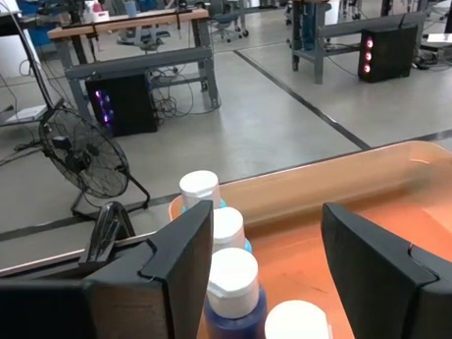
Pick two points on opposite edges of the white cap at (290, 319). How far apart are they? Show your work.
Real size ≈ 2.5 cm
Edges: (266, 319), (327, 319)
Apparent size = 327 - 266 = 61 px
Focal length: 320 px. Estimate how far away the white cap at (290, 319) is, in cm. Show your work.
Distance from the camera = focal length · real size / apparent size = 320 · 2.5 / 61 = 13.1 cm
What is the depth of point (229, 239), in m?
0.18
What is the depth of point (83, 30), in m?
2.45
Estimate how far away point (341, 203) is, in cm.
32.5
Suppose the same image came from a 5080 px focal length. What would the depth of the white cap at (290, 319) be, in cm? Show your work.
Distance from the camera = focal length · real size / apparent size = 5080 · 2.5 / 61 = 208.2 cm
